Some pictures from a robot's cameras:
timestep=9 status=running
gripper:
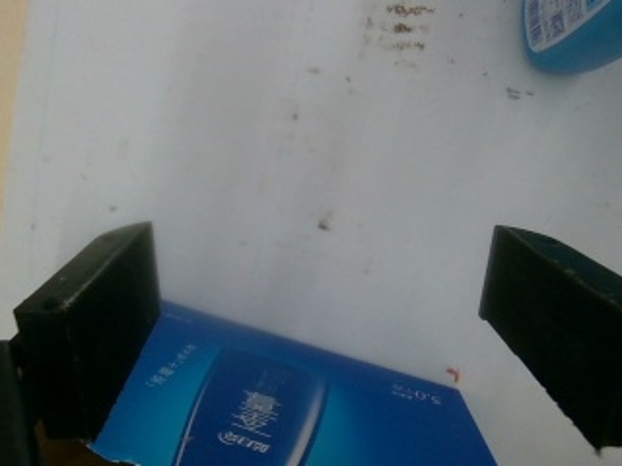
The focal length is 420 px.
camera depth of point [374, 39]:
27.4cm
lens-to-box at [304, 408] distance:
21.4cm
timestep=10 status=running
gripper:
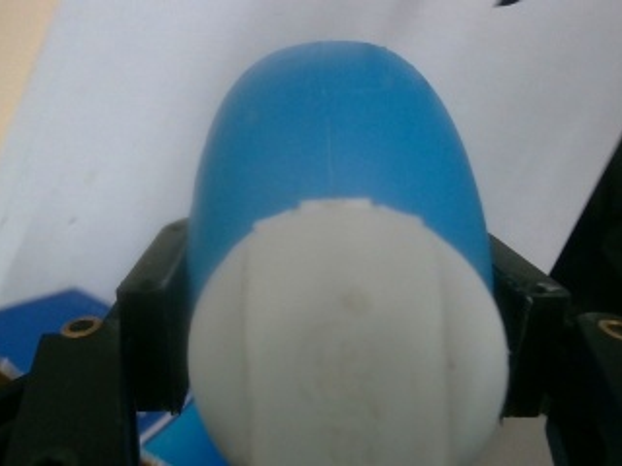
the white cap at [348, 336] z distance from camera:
5.7cm
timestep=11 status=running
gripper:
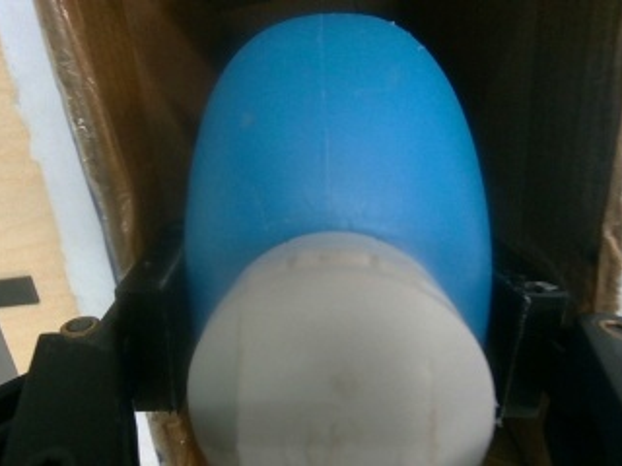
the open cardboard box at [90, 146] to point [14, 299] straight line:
28.2cm
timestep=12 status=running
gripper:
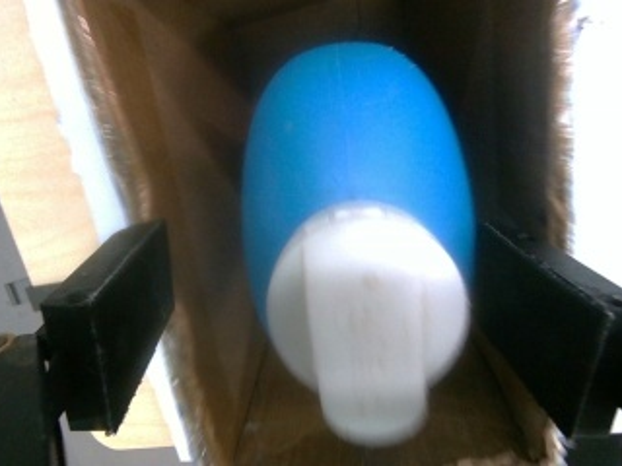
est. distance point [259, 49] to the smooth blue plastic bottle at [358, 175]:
20.4cm
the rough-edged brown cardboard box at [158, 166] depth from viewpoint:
10.9cm
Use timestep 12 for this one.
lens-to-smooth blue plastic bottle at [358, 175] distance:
7.6cm
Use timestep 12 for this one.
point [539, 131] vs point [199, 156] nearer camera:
Point [539, 131]
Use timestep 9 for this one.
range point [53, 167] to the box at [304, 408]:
25.0cm
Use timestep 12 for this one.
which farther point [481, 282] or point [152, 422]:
Point [152, 422]
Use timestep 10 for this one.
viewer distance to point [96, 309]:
35.3cm
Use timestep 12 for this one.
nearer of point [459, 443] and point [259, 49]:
Point [459, 443]
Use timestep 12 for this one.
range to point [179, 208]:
12.2cm
